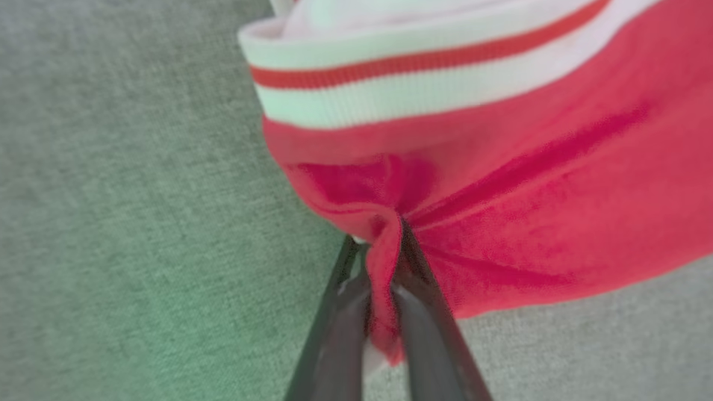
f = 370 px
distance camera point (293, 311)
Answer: 3.7 inches
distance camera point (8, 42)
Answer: 2.9 inches
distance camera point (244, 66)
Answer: 3.0 inches
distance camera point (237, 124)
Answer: 3.1 inches
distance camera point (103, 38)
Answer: 2.9 inches
